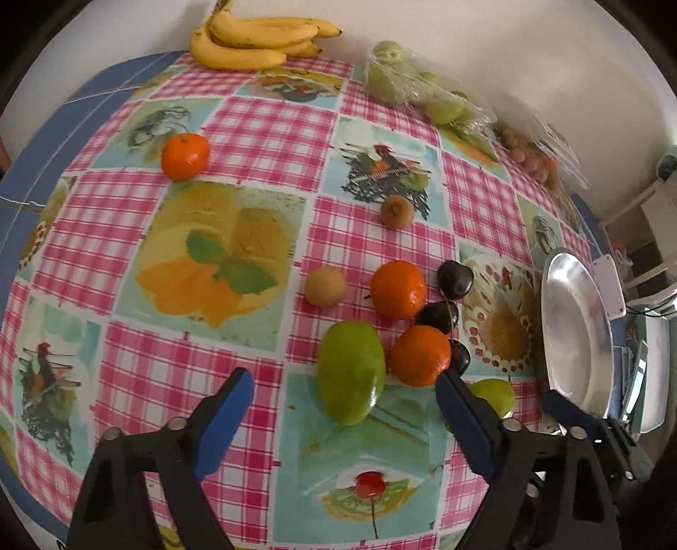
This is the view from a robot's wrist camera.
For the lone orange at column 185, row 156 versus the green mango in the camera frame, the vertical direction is up.
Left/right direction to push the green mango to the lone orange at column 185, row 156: left.
